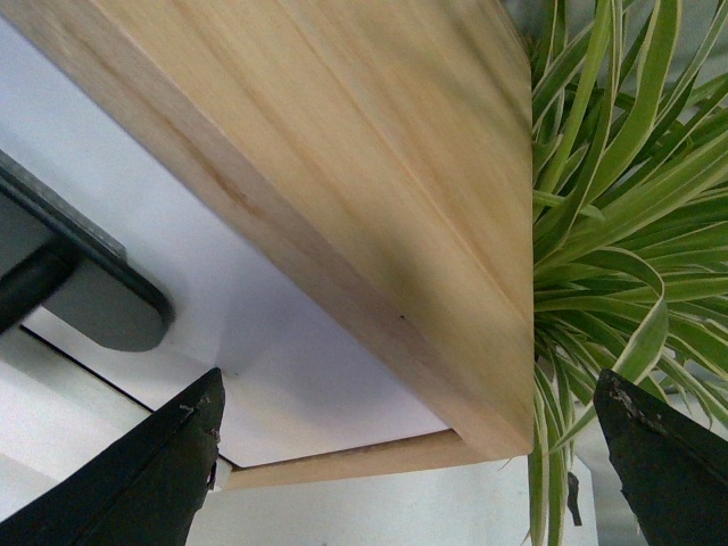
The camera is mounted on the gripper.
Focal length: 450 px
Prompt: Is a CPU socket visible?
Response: No

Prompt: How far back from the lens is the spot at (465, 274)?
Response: Looks like 96 mm.

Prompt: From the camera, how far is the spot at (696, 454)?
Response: It's about 73 mm away.

